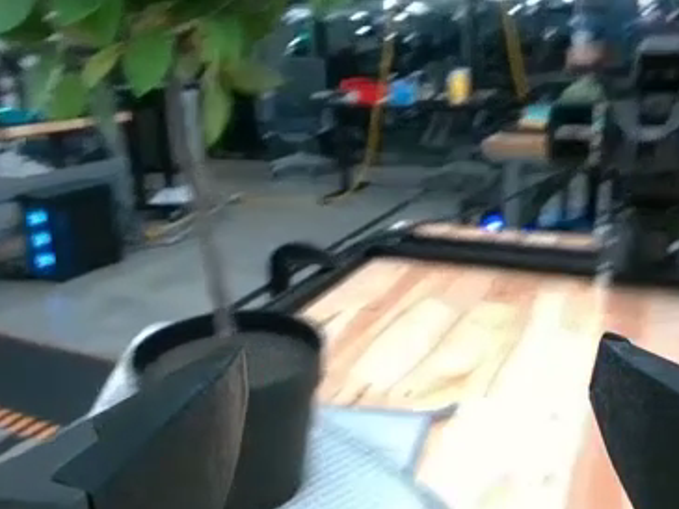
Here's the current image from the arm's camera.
In camera coordinates, the spot at (633, 220) has a depth of 0.71m.
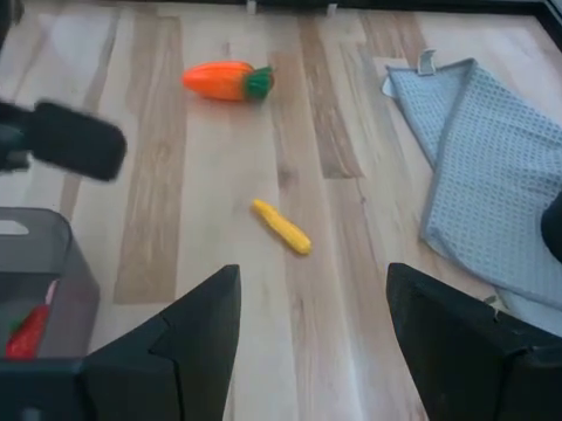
In camera coordinates, the spot at (301, 198) has a depth of 0.35m.
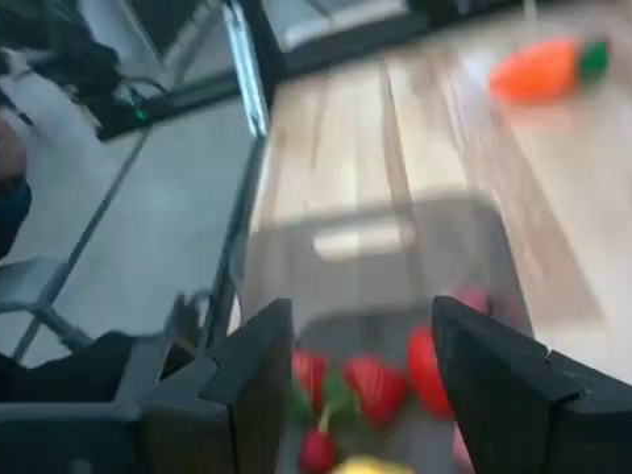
In camera coordinates, the spot at (112, 208) has a depth of 2.25m.
